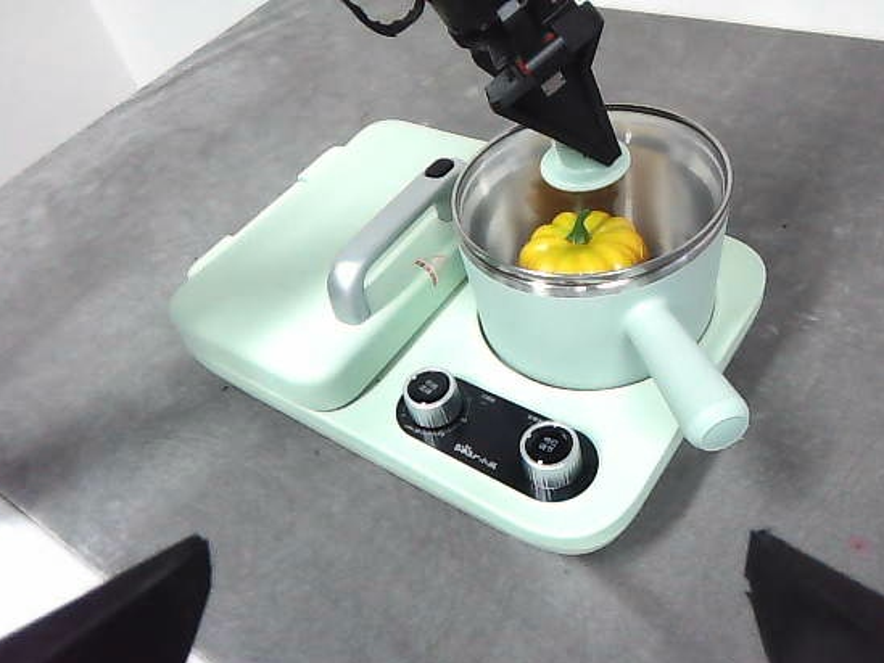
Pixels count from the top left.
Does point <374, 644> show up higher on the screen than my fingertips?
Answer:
no
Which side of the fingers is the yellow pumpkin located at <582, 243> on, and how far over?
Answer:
6.4cm right
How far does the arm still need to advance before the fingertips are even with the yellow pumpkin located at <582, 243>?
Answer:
approximately 33.7cm
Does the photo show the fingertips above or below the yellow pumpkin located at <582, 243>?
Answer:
below
